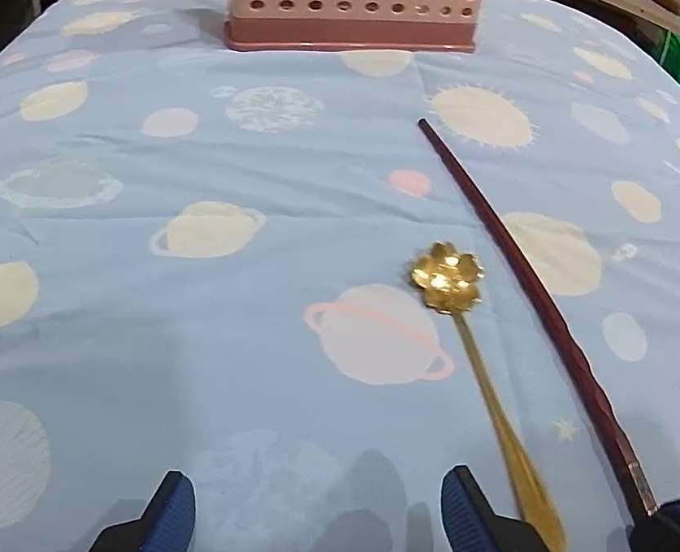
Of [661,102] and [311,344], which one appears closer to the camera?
[311,344]

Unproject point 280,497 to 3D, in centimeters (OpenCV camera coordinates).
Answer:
(-1.7, 6.2, 13.0)

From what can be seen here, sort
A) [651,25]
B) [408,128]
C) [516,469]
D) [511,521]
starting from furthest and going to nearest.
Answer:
[651,25] > [408,128] > [516,469] > [511,521]

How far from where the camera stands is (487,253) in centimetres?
20.4

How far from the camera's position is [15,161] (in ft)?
0.709

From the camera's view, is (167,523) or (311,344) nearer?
(167,523)

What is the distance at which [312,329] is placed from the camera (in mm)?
169

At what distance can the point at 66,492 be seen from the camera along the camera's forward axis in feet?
0.397

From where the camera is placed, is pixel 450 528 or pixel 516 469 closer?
pixel 450 528

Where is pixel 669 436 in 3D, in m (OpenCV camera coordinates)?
(0.129, 0.057, 0.156)

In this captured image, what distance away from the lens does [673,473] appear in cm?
14.6

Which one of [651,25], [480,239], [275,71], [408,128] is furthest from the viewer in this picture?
[651,25]

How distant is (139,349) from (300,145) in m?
0.129

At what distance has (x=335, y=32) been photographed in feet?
1.031

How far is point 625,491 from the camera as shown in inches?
5.49

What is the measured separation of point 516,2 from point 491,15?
104 mm

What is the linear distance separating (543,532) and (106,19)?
45.1 cm

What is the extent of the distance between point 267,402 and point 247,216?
8.4 cm

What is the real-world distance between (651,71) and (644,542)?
510mm

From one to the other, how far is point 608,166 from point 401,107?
5.08 inches

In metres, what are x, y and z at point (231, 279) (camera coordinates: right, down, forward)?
(-0.039, 0.001, 0.180)

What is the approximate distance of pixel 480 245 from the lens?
207 mm

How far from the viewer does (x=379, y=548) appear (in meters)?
0.123
